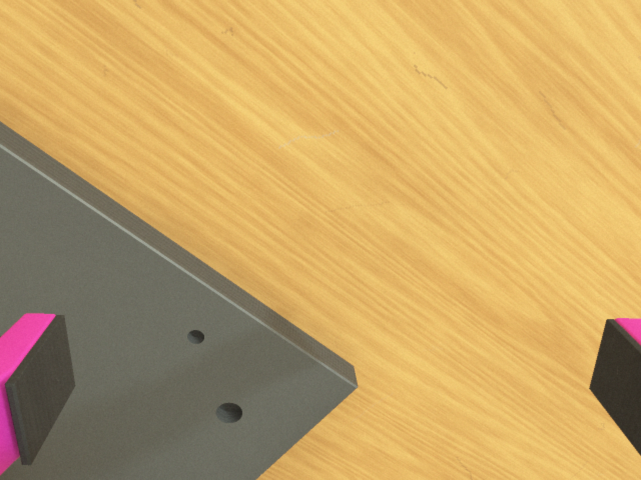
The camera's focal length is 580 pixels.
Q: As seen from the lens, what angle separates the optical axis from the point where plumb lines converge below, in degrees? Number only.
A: 26
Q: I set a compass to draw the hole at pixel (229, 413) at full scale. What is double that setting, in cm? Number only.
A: 0.9
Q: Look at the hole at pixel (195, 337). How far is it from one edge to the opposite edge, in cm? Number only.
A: 0.5
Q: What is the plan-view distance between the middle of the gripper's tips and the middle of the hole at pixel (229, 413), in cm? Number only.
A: 6.5
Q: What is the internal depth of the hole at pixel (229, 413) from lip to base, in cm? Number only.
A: 0.5
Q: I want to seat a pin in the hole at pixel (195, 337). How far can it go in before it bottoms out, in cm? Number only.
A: 0.3
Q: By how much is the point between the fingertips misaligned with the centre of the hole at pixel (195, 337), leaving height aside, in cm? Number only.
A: 4.6
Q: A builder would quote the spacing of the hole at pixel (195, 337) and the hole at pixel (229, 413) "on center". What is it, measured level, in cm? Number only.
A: 3.1
